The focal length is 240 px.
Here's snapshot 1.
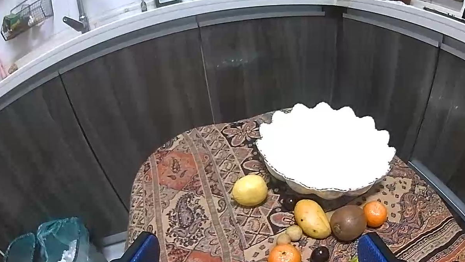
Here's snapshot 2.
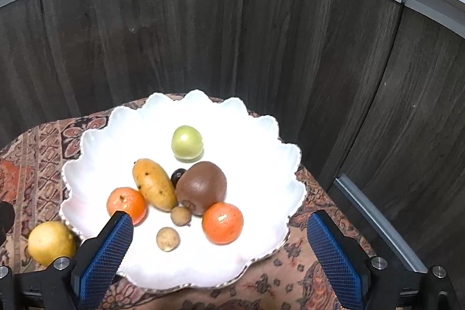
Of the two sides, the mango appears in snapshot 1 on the right.
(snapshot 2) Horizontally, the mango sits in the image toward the left.
